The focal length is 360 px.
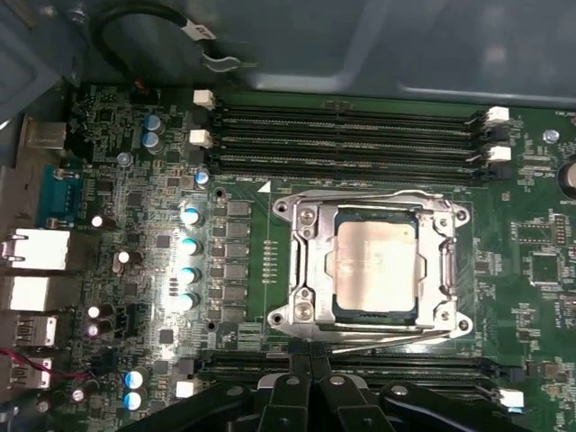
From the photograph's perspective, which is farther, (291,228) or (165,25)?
(291,228)

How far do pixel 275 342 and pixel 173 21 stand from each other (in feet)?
0.493

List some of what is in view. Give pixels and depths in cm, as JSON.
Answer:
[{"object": "cpu", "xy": [376, 267], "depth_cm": 17.5}]

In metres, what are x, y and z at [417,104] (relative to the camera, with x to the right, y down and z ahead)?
(0.071, -0.063, 0.194)

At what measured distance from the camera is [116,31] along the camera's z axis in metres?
0.148

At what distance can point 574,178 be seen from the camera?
18.8 centimetres

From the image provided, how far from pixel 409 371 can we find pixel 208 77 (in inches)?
7.11

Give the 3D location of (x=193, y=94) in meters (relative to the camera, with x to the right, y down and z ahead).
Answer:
(-0.051, -0.068, 0.193)

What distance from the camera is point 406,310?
175 millimetres

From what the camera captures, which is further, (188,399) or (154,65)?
(154,65)

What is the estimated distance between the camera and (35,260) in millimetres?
148

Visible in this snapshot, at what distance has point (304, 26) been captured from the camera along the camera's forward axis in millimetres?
147

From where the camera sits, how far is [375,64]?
0.169m

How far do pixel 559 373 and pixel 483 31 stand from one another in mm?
170

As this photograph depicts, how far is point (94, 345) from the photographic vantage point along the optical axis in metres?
0.172

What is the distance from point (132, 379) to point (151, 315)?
0.097ft

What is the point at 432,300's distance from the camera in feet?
0.577

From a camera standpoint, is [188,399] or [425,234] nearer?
[188,399]
